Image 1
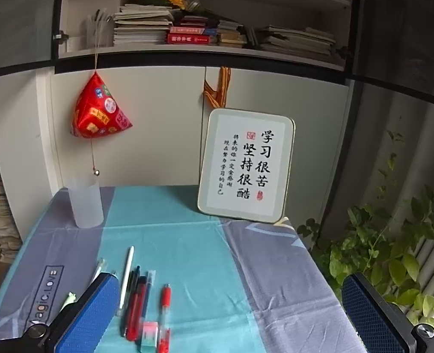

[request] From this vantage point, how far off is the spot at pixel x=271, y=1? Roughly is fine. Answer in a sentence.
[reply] The distance between the camera and the spot at pixel x=271, y=1 comes out to 0.91 metres.
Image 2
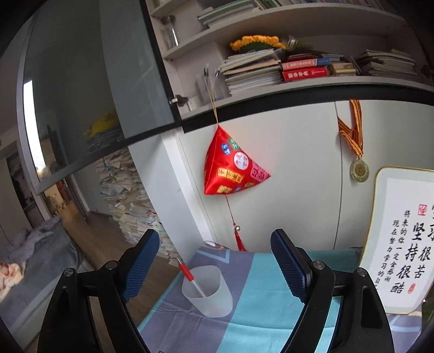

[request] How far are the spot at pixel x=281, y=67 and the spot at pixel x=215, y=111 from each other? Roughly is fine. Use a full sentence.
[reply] The estimated distance from the spot at pixel x=215, y=111 to the spot at pixel x=281, y=67 is 0.24 metres.
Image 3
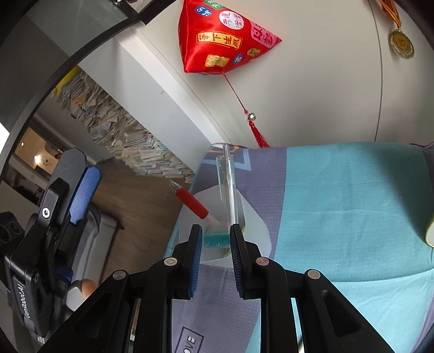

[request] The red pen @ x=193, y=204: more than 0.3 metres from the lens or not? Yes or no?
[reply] no
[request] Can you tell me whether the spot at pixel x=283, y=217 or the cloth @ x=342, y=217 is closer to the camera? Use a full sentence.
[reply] The nearer to the camera, of the spot at pixel x=283, y=217 and the cloth @ x=342, y=217, is the cloth @ x=342, y=217.
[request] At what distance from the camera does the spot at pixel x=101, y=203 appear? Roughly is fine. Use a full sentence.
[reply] The camera sees the spot at pixel x=101, y=203 at a depth of 1.88 metres.
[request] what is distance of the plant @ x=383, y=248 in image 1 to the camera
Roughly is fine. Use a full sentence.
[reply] The plant @ x=383, y=248 in image 1 lies at roughly 0.58 metres from the camera.
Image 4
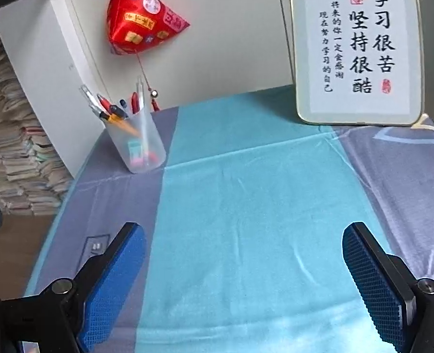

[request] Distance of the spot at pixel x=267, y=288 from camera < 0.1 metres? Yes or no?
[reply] no
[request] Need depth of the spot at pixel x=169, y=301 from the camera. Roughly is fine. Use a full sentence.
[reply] The estimated depth of the spot at pixel x=169, y=301 from the camera is 0.27 metres.
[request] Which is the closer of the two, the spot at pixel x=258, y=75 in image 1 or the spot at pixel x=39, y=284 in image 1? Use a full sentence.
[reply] The spot at pixel x=258, y=75 in image 1 and the spot at pixel x=39, y=284 in image 1 differ in depth, and the closer of them is the spot at pixel x=39, y=284 in image 1.
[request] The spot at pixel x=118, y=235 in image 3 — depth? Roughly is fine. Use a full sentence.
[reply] Seen from the camera, the spot at pixel x=118, y=235 in image 3 lies at a depth of 1.30 metres.
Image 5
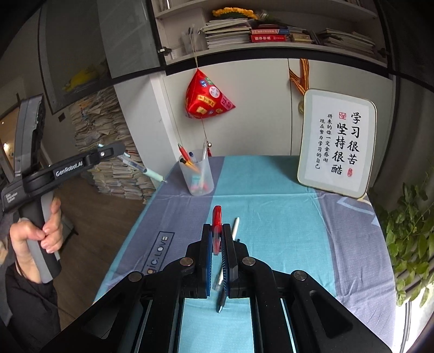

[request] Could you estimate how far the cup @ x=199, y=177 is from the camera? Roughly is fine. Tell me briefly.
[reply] Measured from the camera, the cup @ x=199, y=177 is 0.39 metres away.
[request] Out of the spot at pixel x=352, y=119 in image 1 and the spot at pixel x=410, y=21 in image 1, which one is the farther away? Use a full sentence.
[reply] Of the spot at pixel x=352, y=119 in image 1 and the spot at pixel x=410, y=21 in image 1, the one farther from the camera is the spot at pixel x=352, y=119 in image 1.
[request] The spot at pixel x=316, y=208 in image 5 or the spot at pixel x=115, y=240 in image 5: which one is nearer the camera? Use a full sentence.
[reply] Of the spot at pixel x=316, y=208 in image 5 and the spot at pixel x=115, y=240 in image 5, the camera is closer to the spot at pixel x=316, y=208 in image 5.
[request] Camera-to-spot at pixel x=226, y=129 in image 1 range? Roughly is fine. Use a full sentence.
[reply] The range from the camera to the spot at pixel x=226, y=129 in image 1 is 0.58 metres.
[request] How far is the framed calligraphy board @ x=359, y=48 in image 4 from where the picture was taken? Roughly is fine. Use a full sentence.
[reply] From where the picture was taken, the framed calligraphy board @ x=359, y=48 in image 4 is about 0.35 metres away.
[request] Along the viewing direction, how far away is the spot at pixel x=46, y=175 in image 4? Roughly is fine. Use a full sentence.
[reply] The distance between the camera and the spot at pixel x=46, y=175 in image 4 comes out to 1.10 metres.
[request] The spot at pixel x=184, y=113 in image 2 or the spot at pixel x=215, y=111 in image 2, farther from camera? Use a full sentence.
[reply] Between the spot at pixel x=215, y=111 in image 2 and the spot at pixel x=184, y=113 in image 2, the one that lies farther from the camera is the spot at pixel x=184, y=113 in image 2.
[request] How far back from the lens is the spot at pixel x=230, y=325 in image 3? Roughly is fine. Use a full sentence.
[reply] Seen from the camera, the spot at pixel x=230, y=325 in image 3 lies at a depth of 0.15 metres.
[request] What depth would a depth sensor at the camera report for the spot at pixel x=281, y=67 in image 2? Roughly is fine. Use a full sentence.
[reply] The spot at pixel x=281, y=67 in image 2 has a depth from the camera of 0.38 metres.
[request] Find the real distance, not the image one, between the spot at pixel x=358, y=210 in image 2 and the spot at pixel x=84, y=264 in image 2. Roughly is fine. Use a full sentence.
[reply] The distance from the spot at pixel x=358, y=210 in image 2 to the spot at pixel x=84, y=264 in image 2 is 1.75 metres.
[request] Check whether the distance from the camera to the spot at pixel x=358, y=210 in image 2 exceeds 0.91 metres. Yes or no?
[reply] no
